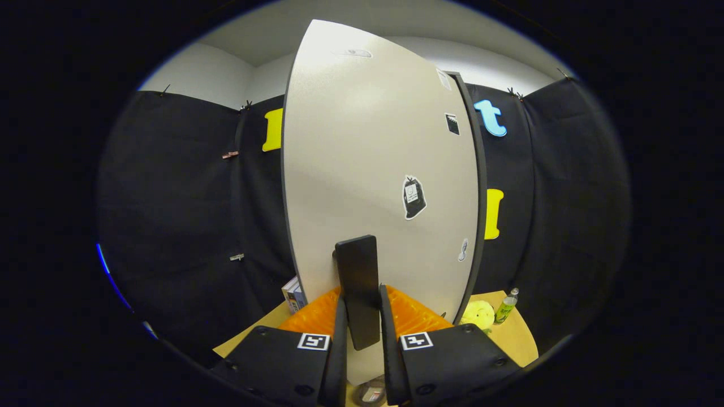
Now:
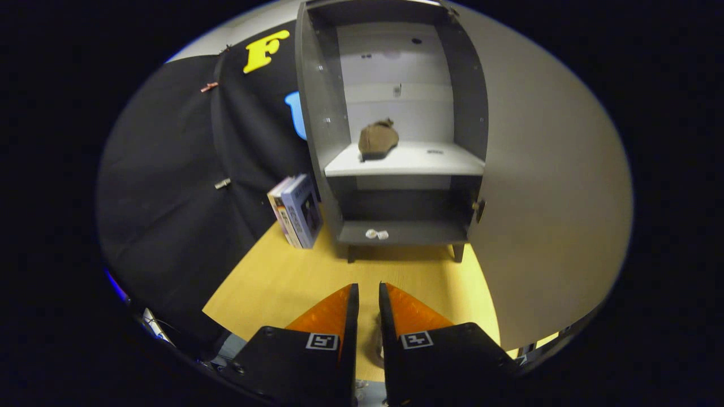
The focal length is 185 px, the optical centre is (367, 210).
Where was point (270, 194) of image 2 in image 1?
[284, 288]
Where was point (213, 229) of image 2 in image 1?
[224, 293]
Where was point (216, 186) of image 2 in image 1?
[230, 258]
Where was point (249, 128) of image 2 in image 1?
[265, 216]
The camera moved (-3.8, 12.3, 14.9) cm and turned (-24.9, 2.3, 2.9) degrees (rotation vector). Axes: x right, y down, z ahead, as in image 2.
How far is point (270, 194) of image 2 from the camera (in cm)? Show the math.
Same point in image 1: (284, 288)
Lens distortion: too large to triangulate
Depth ~ 51.2 cm
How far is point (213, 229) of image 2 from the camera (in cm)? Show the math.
Same point in image 1: (224, 293)
Lens distortion: too large to triangulate
Depth ~ 69.4 cm
